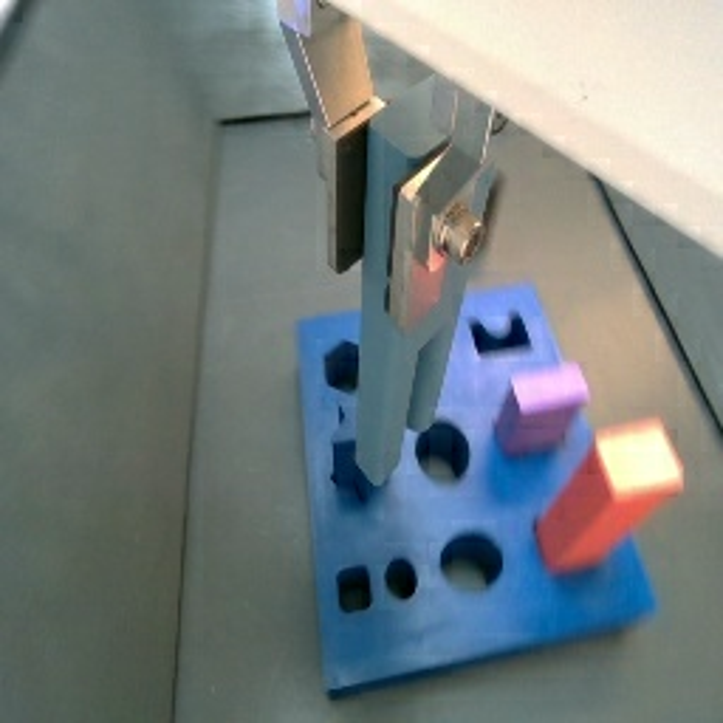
1. Distance of the red block from the lens?
Around 22.8 centimeters
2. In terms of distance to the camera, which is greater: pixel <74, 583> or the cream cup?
Not found
3. Distance of pixel <232, 642> from the lens?
Around 33.3 centimeters
